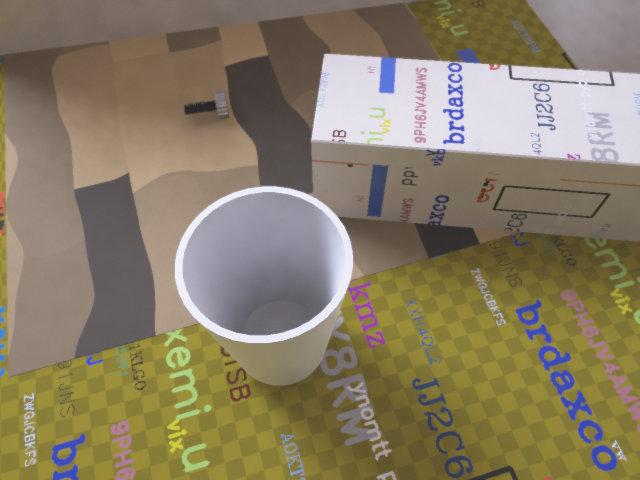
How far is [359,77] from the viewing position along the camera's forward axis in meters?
0.30

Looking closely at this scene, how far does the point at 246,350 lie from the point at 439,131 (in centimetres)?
15.2

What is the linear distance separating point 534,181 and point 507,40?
185mm

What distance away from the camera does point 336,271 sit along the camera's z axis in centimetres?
24.1

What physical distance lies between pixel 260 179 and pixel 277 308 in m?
0.10

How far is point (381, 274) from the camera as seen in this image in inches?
12.63

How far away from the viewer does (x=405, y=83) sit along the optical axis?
0.30 metres

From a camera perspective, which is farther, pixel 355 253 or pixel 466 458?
pixel 355 253

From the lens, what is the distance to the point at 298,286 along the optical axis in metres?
0.29

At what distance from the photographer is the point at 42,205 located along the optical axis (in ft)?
1.14

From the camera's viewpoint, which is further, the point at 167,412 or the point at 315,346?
the point at 167,412

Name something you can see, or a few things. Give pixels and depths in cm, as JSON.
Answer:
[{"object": "bolt", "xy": [210, 106], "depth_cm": 37.6}]

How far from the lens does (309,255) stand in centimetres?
26.3

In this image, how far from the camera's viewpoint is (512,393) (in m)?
0.28

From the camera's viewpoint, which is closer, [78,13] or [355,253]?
[355,253]

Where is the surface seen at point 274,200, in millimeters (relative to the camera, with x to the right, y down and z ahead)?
(-20, -17, 240)

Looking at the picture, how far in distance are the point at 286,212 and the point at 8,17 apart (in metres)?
0.30

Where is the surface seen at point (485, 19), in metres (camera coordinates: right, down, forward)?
(0.133, -0.177, 0.437)
